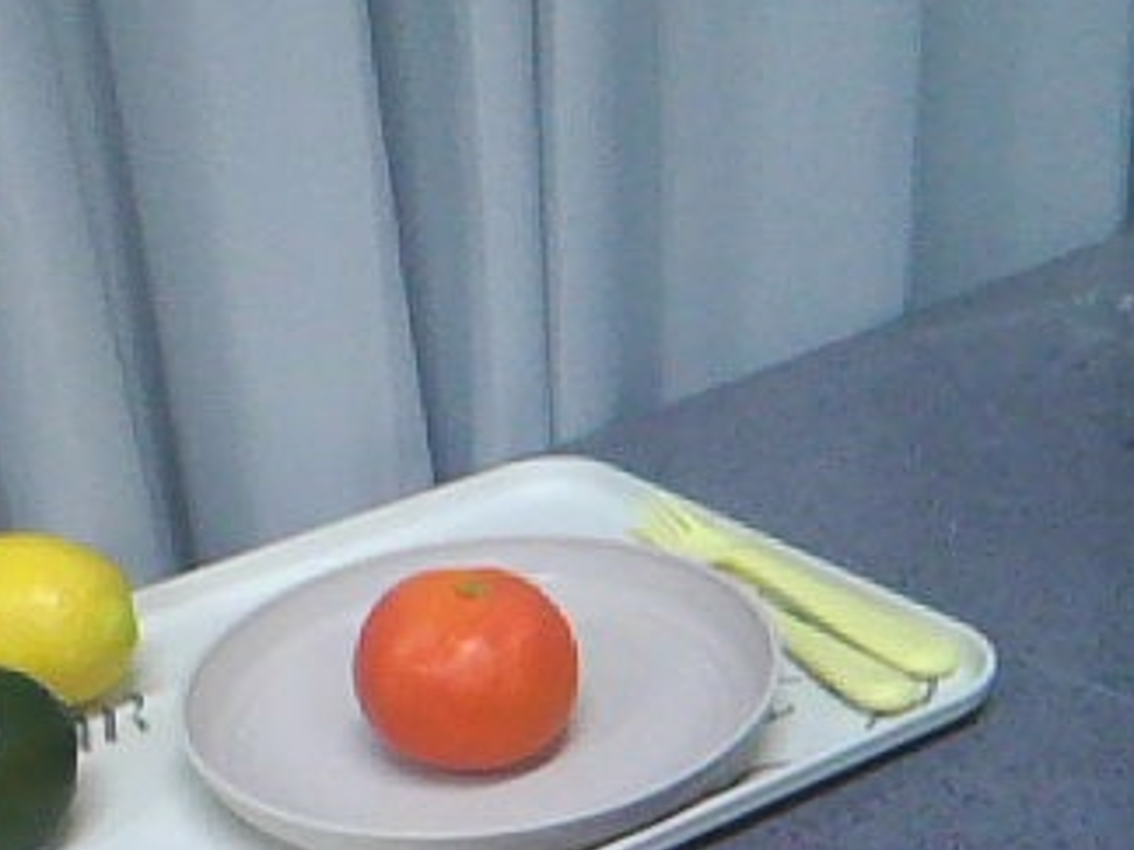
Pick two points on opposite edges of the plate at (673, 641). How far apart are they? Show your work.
Physical size: about 18.8 cm
Edge pixels: (187, 704), (768, 704)
Apparent size = 768 - 187 = 581 px
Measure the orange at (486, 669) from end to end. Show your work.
Physical size: about 6.8 cm
Edge pixels: (355, 669), (575, 669)
Apparent size = 575 - 355 = 220 px
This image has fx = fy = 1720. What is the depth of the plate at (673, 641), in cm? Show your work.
Distance from the camera = focal length * physical size / apparent size = 1720 * 18.8 / 581 = 55.7 cm
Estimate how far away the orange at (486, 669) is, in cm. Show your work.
Distance from the camera = focal length * physical size / apparent size = 1720 * 6.8 / 220 = 53.2 cm
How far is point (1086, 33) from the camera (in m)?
0.932
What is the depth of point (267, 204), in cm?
68.1
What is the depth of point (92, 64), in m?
0.649
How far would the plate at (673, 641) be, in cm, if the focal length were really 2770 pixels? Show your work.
Distance from the camera = focal length * physical size / apparent size = 2770 * 18.8 / 581 = 89.6 cm
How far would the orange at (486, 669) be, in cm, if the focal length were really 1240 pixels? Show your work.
Distance from the camera = focal length * physical size / apparent size = 1240 * 6.8 / 220 = 38.3 cm
